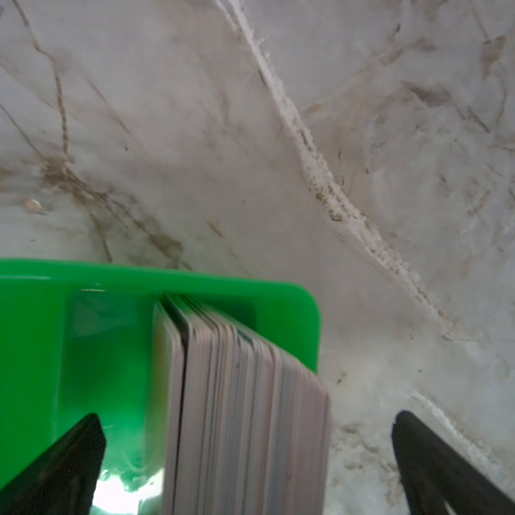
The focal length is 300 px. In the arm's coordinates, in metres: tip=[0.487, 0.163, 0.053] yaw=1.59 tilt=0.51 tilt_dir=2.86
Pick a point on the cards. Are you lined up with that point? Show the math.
Cards: at (245, 410)
Spot straight below the gripper: (246, 429)
Gap right in the image ≈ -0.004 m
Gap up in the image ≈ 0.015 m
Image right, in the arm's axes = (cos(yaw), sin(yaw)) = (cos(1.59), sin(1.59)) = (-0.019, 1.000)
Image up, in the arm's axes = (-sin(yaw), cos(yaw)) = (-1.000, -0.019)
Move = gap right × image right + gap up × image up = -0.004 × (-0.019, 1.000) + 0.015 × (-1.000, -0.019) = (-0.015, -0.004) m
Target = tip + move = (0.487, 0.163) + (-0.015, -0.004) = (0.472, 0.159) m
Distance to move = √((-0.015)² + (-0.004)²) = 0.016 m
Lined up (within 0.02 m)? 0.016 < 0.02, so yes
